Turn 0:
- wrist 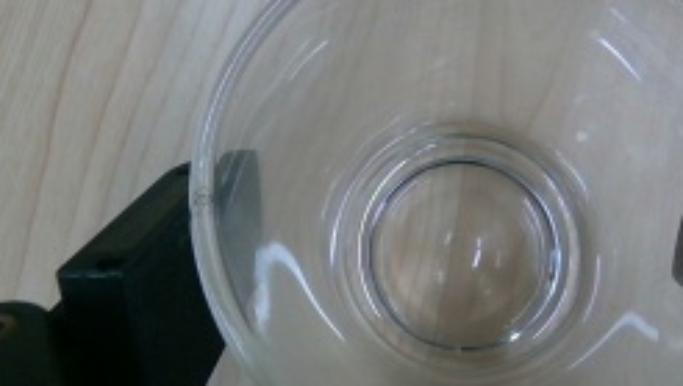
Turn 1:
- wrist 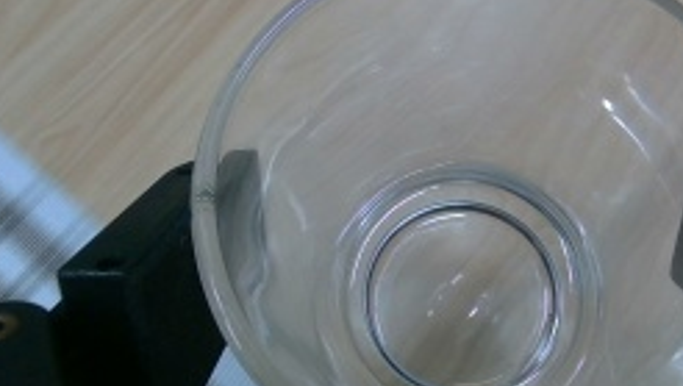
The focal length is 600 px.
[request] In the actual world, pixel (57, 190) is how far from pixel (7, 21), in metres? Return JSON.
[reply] {"value_m": 0.089}
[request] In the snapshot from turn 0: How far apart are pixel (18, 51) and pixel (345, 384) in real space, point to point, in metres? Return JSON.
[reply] {"value_m": 0.135}
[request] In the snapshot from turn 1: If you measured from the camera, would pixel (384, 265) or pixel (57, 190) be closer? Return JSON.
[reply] {"value": "pixel (384, 265)"}
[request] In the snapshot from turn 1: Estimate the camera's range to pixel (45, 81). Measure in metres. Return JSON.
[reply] {"value_m": 0.267}
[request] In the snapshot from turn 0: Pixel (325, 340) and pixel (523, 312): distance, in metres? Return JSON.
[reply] {"value_m": 0.050}
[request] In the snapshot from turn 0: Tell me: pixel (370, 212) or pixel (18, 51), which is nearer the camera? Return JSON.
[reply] {"value": "pixel (370, 212)"}
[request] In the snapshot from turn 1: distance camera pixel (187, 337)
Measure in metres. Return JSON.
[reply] {"value_m": 0.082}
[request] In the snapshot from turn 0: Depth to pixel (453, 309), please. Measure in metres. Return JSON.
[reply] {"value_m": 0.153}
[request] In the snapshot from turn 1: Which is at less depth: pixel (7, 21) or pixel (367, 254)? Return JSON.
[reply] {"value": "pixel (367, 254)"}
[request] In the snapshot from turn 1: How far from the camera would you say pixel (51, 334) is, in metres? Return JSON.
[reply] {"value_m": 0.069}
